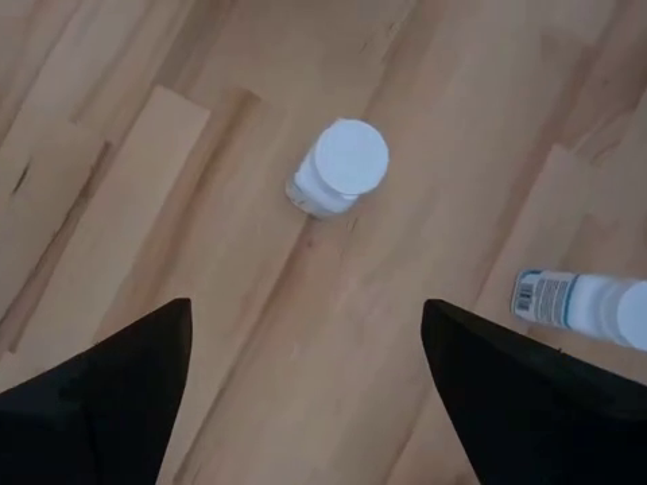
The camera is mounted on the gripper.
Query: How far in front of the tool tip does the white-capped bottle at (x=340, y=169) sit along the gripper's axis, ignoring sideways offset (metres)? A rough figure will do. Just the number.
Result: 0.13
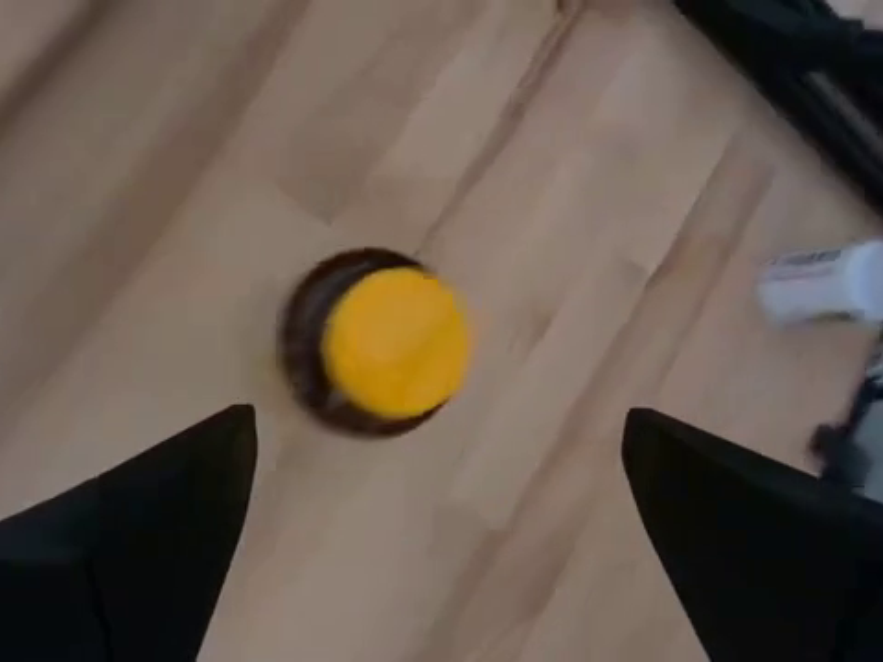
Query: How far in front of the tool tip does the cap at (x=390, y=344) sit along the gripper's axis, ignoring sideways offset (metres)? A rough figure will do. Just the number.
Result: 0.07
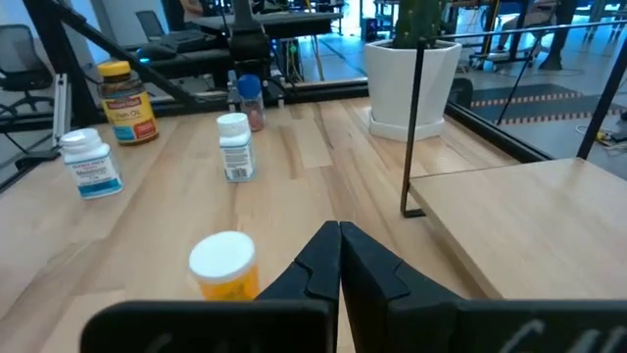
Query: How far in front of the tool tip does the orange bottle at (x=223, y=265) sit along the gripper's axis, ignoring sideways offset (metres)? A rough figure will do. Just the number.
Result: 0.08
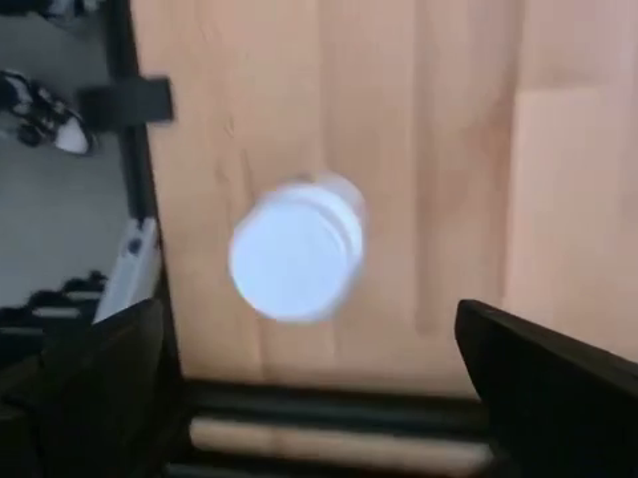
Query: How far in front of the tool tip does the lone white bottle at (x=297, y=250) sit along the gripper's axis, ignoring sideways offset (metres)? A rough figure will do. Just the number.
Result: 0.04
